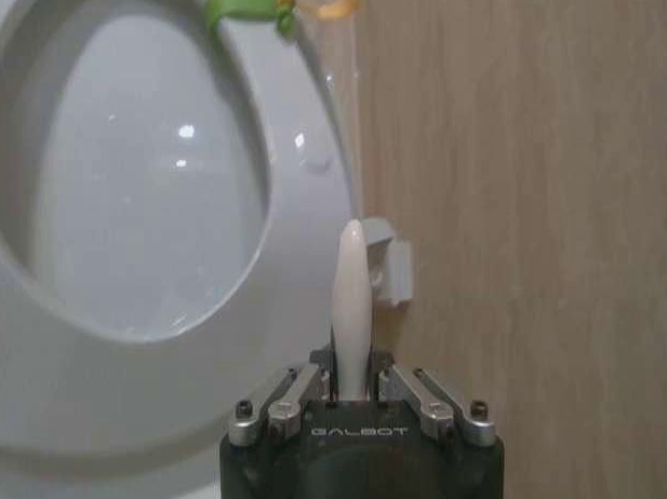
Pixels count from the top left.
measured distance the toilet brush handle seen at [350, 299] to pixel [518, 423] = 47.7 centimetres
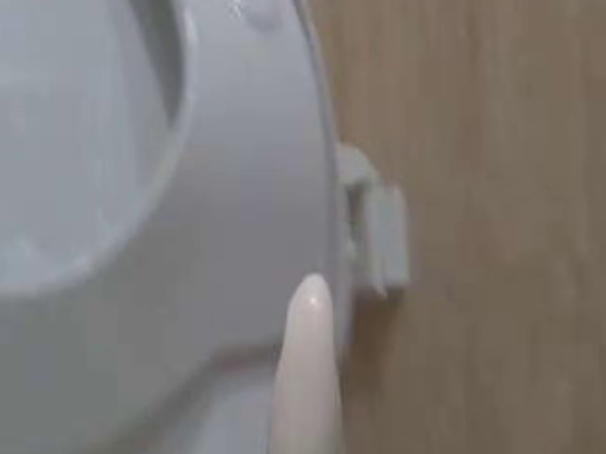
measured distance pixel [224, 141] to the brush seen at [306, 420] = 20.2 centimetres
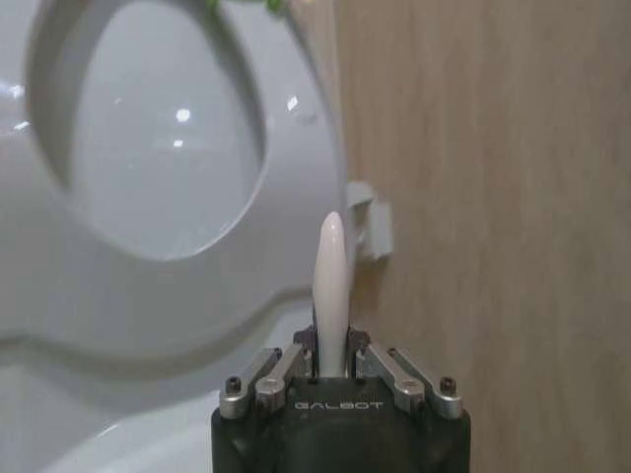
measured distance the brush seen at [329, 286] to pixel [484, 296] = 46.8 centimetres
